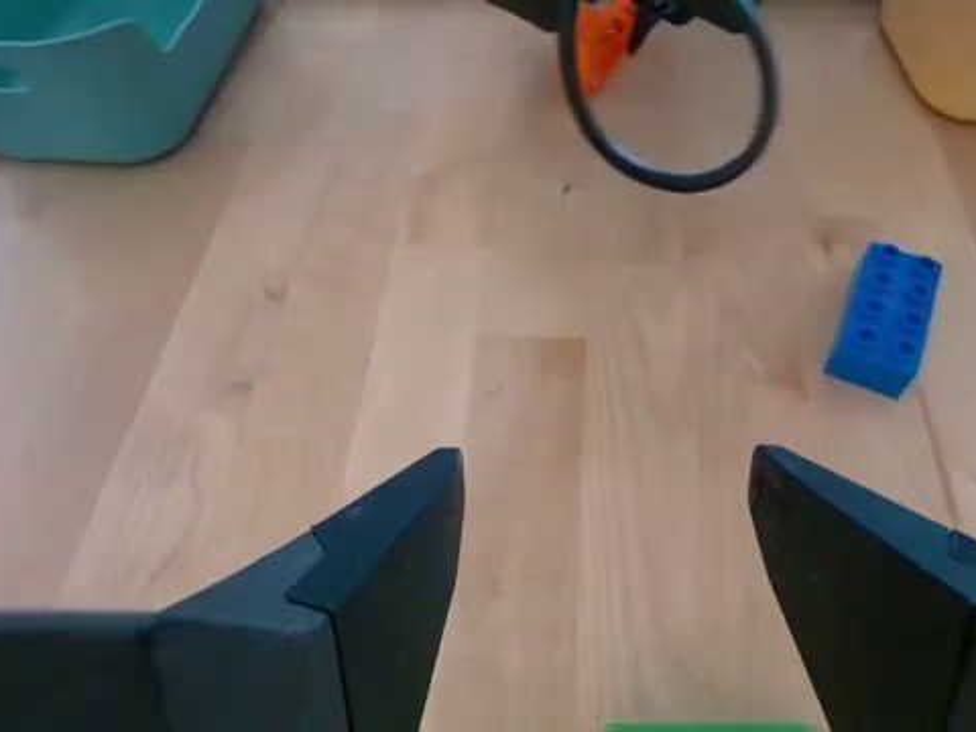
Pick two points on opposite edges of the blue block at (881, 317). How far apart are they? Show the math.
Physical span ~ 3.3 cm
Endpoints: (846, 306), (927, 332)
Span in the image = sqrt((927 - 846)**2 + (332 - 306)**2) = 85 px
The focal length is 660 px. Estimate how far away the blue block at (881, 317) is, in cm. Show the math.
Distance = focal length * physical span / span in the image = 660 * 3.3 / 85 = 25.6 cm
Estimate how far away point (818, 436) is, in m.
0.26
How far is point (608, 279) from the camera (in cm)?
30.6
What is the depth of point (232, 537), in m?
0.24
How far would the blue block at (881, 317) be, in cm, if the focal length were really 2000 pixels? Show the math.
Distance = focal length * physical span / span in the image = 2000 * 3.3 / 85 = 77.6 cm
